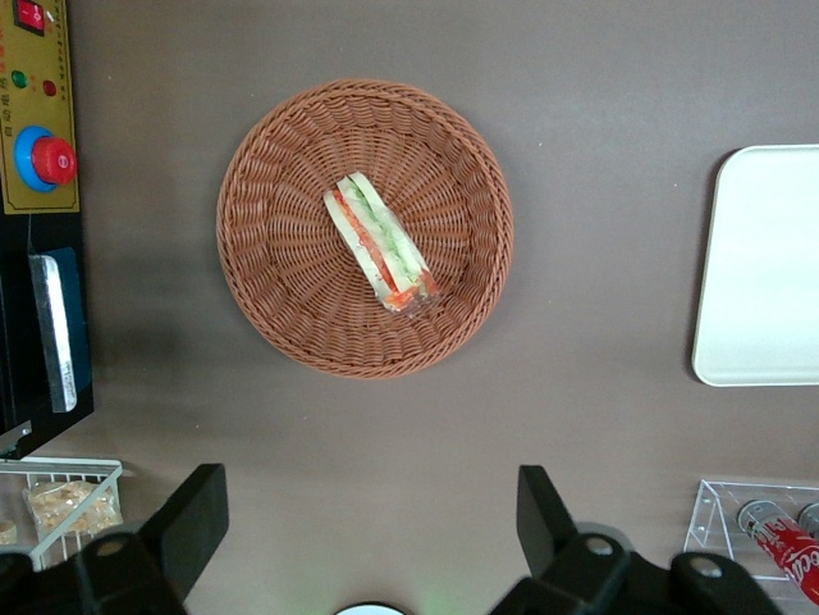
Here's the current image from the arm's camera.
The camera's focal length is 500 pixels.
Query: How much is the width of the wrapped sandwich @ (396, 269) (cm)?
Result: Something like 5.1 centimetres.
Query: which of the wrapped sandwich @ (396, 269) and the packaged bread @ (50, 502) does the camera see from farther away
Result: The packaged bread is more distant.
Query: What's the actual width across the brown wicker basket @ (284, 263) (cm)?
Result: Approximately 29.2 centimetres.
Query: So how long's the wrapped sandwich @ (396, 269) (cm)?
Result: close to 15.4 centimetres
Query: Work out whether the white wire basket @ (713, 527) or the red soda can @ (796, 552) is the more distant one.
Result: It would be the white wire basket.
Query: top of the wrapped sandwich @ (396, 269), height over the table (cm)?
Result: Its top is 12.8 centimetres up.
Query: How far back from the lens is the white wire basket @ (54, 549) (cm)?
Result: It's roughly 64.5 centimetres from the lens.
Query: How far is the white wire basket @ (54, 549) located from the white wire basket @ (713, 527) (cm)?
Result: About 85.3 centimetres apart.
